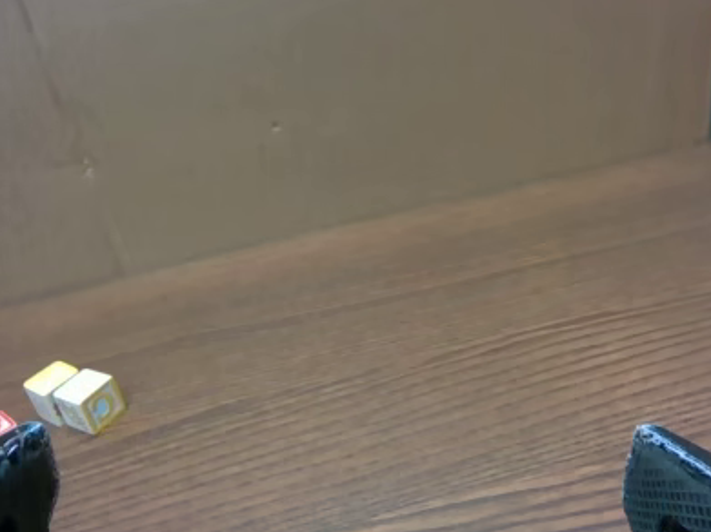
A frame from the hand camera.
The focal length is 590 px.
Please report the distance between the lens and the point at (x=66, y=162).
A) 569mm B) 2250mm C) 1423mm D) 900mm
A
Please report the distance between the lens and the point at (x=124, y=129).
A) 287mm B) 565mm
B
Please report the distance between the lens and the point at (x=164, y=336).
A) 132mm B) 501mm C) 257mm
B
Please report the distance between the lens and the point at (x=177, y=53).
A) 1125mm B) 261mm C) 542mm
C
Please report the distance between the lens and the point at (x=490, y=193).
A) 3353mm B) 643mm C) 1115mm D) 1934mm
B
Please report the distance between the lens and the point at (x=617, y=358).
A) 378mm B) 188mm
A
